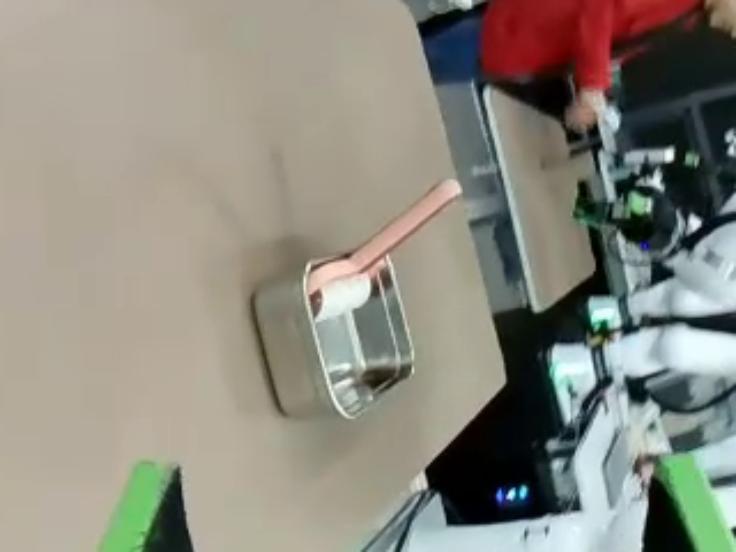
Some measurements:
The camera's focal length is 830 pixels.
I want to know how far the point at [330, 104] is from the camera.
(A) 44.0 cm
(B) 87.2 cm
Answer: B
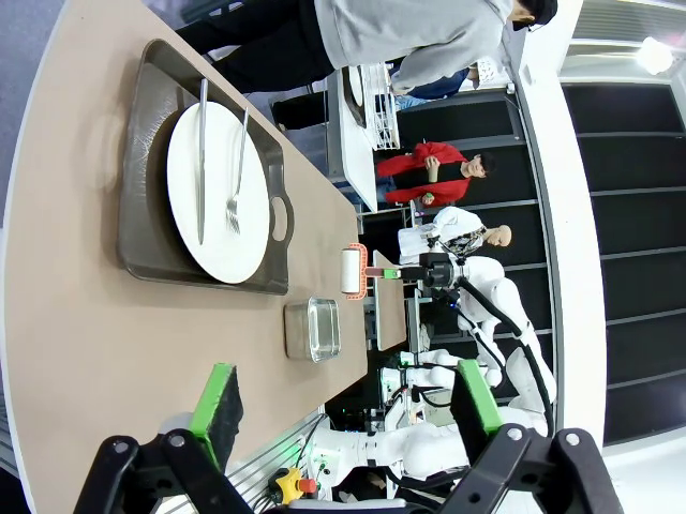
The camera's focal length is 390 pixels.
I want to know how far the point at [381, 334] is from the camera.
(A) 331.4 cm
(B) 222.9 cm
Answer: B
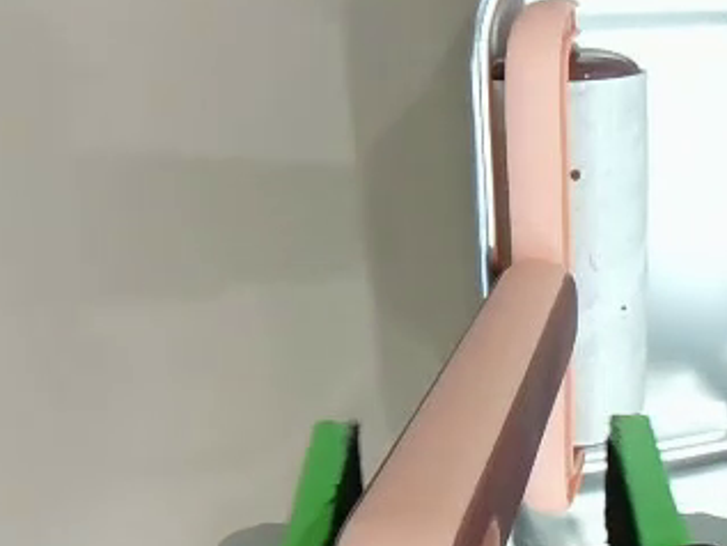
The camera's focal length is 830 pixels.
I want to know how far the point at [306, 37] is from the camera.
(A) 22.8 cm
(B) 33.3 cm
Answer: A
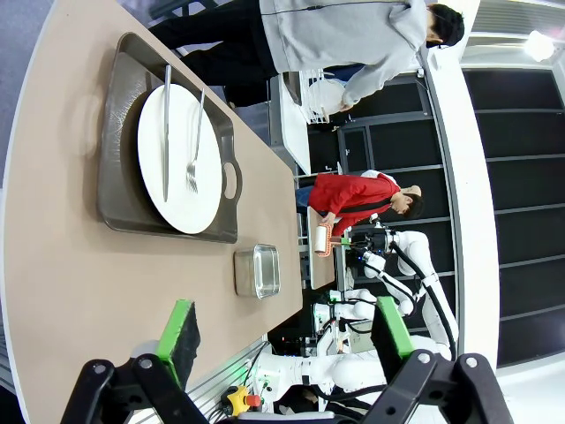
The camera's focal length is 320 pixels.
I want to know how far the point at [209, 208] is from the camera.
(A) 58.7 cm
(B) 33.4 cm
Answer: A
